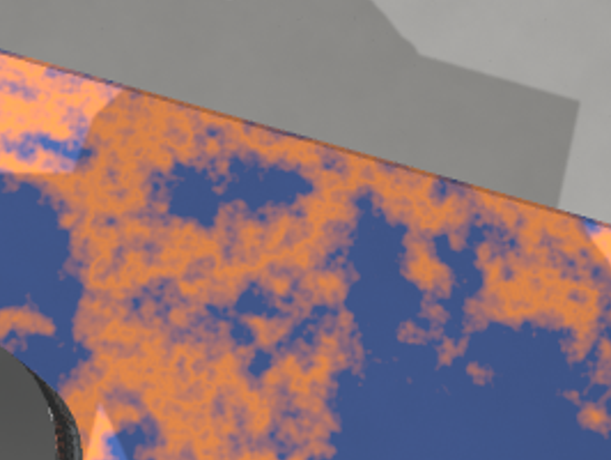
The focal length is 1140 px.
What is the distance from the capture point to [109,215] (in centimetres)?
28.4

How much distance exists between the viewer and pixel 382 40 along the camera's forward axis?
3.987 ft

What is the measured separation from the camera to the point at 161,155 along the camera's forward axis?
289 millimetres

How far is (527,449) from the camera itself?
285 millimetres

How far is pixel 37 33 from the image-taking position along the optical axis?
1170mm

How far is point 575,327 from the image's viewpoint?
0.961 ft

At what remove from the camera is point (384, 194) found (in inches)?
11.57

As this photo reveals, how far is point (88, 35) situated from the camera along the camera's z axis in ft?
3.858

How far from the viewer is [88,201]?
28.4 centimetres
